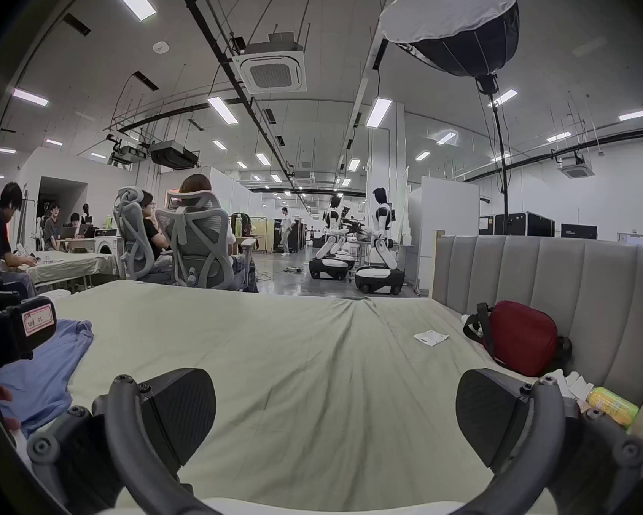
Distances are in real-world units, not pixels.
The vector from the point at [286, 374] to the point at [521, 240] has a length of 78 centimeters.
Taking depth into account, the point at [172, 181] and the point at [293, 133] are 447 centimeters apart.
Measured in 3D, the distance from the point at [427, 199] to the point at [182, 148] is 689 centimeters.
Measured from the camera, the point at [182, 148] is 534 centimeters away.
The range from the camera to the point at [293, 133] is 686 centimeters.
